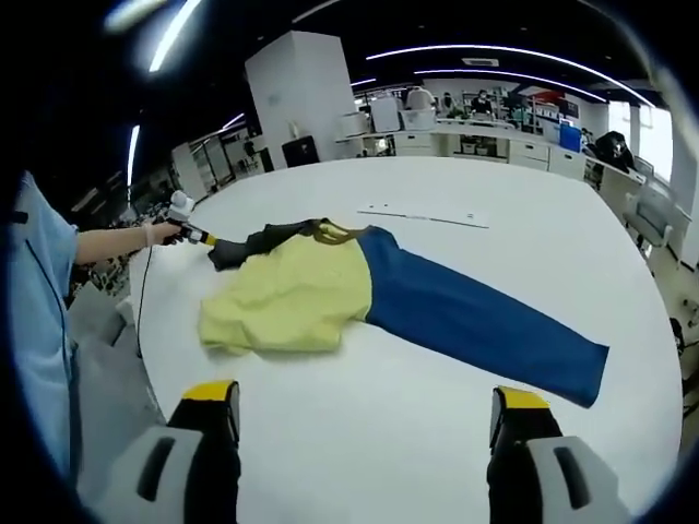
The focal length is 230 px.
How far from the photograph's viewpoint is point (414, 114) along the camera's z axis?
5.891 ft

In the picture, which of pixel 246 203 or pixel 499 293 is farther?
pixel 246 203

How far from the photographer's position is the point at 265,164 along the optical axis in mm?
3027

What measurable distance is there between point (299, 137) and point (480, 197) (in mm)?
2669

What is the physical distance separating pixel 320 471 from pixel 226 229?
0.759 metres

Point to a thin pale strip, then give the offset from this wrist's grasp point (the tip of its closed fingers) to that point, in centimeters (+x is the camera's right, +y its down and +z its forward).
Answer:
(425, 217), offset (12.0, -18.4, 32.6)

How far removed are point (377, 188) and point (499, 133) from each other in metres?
2.117

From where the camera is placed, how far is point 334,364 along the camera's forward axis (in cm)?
24.2

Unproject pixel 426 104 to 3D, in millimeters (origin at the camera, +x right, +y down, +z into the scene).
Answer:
(1190, -3248, 3218)

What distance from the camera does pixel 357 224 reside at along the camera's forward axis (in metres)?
0.483

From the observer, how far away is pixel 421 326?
256 millimetres

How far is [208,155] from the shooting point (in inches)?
178.30

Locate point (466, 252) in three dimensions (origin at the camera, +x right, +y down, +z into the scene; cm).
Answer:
(17.0, -4.4, 34.5)

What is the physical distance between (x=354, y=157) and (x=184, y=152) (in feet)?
16.639

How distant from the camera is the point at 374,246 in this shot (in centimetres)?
38.5

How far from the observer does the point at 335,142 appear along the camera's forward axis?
8.097ft

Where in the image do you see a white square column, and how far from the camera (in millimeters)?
[297, 96], 2061 millimeters

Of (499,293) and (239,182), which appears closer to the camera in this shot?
(499,293)

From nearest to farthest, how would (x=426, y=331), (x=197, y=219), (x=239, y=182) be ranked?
(x=426, y=331)
(x=197, y=219)
(x=239, y=182)

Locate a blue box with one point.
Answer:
(568, 138)
